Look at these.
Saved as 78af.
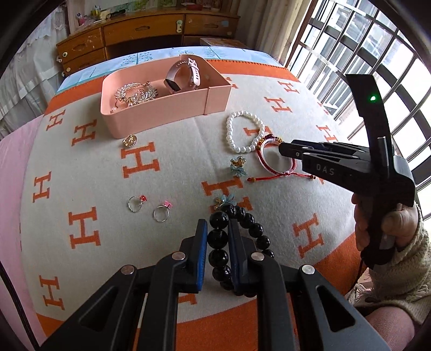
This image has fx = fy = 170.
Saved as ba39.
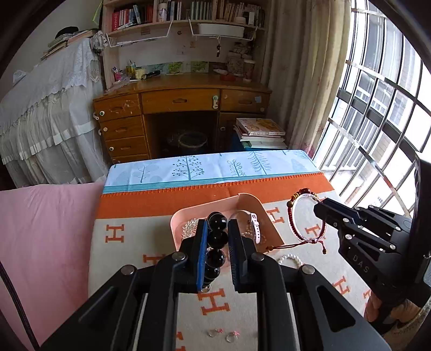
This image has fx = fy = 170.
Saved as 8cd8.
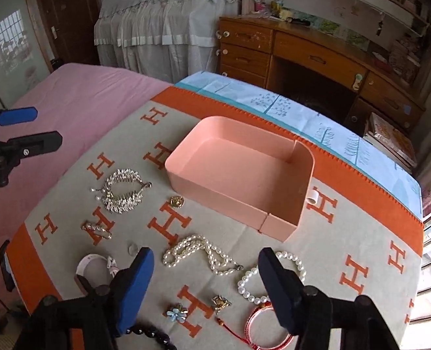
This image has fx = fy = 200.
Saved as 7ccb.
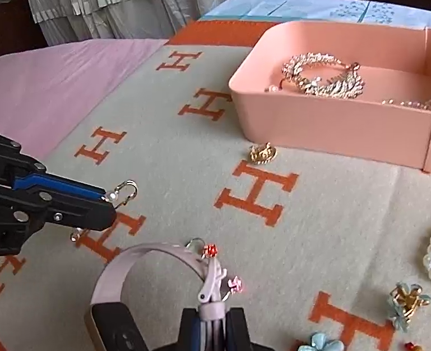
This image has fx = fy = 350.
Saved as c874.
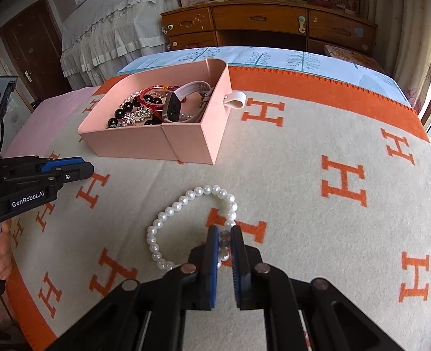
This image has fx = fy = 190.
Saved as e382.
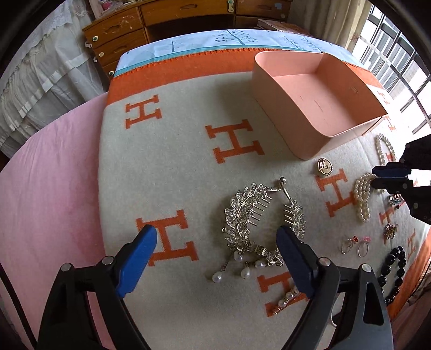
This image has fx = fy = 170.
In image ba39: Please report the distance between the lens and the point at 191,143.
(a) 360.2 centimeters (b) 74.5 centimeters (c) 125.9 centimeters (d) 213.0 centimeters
c
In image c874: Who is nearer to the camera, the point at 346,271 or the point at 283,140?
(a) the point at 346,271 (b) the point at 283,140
a
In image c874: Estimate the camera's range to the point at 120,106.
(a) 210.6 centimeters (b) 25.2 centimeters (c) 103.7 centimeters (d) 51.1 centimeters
b
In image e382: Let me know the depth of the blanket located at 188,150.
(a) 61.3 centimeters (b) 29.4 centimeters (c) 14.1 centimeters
c
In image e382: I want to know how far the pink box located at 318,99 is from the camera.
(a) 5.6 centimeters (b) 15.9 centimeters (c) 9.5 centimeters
b
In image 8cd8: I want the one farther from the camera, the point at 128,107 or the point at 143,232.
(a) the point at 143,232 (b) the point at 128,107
b
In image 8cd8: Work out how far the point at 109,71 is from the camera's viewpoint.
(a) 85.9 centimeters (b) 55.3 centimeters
a
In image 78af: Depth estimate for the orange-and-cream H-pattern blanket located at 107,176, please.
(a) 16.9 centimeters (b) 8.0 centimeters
a
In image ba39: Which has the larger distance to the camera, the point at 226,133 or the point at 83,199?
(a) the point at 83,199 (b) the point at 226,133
b
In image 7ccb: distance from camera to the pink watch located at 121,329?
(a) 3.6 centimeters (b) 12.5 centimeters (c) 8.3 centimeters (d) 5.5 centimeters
b
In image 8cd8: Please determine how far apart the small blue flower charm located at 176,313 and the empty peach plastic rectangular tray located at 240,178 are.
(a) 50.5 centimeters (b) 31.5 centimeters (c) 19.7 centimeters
c
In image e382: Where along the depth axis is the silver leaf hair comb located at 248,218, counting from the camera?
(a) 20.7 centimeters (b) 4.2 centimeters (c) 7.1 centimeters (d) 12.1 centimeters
d
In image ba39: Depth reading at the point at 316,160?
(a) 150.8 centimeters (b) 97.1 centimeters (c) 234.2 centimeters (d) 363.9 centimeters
b
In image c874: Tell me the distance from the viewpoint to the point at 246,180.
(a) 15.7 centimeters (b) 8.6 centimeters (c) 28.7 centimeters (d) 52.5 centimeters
a
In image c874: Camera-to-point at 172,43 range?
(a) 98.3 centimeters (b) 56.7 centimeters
a
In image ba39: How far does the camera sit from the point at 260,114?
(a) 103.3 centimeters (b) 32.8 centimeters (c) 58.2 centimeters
a
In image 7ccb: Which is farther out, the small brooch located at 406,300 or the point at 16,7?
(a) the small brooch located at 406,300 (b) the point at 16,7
b
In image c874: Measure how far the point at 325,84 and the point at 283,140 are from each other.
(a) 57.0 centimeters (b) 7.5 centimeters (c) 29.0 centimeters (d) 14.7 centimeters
d
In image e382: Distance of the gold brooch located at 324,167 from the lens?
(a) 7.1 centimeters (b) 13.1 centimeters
b
